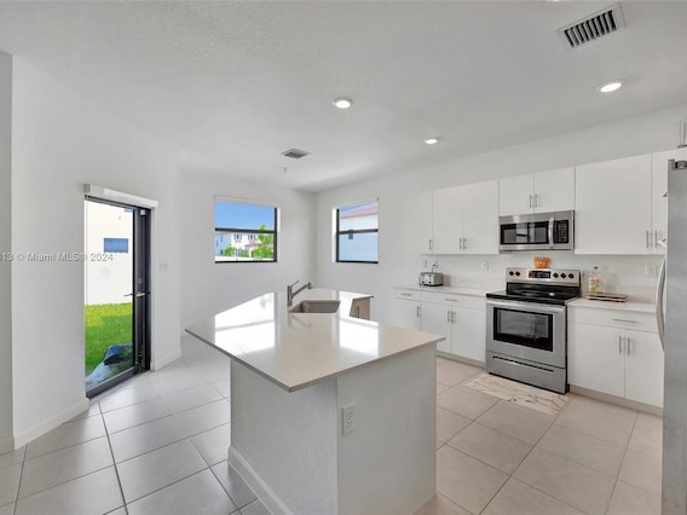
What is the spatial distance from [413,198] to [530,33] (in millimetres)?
2881

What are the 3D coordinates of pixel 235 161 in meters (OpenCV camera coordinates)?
(-1.51, -1.34, 4.56)

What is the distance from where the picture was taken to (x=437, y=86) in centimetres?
255

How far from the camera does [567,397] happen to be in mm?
3079

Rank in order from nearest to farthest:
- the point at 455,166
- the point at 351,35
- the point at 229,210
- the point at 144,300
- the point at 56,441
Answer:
the point at 351,35, the point at 56,441, the point at 144,300, the point at 455,166, the point at 229,210

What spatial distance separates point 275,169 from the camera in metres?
5.02

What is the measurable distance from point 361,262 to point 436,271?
1.59 meters

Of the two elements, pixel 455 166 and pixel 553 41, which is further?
pixel 455 166

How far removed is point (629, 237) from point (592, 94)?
4.35 ft

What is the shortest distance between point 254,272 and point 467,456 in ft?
15.3

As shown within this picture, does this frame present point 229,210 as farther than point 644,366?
Yes

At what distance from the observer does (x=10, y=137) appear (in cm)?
224

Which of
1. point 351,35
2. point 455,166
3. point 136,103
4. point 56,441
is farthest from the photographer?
point 455,166

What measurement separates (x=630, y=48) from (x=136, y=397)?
4.80 meters

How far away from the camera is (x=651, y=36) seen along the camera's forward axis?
1.99 meters

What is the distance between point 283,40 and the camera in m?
2.02

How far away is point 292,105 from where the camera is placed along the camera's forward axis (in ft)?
9.46

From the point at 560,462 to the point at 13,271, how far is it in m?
3.91

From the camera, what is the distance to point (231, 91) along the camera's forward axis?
2634mm

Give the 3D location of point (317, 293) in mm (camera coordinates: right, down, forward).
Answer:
(-313, 428, 3923)

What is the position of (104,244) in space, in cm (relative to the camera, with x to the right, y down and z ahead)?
(-233, -13, 319)

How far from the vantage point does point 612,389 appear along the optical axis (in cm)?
290

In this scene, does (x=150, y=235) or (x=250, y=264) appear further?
(x=250, y=264)
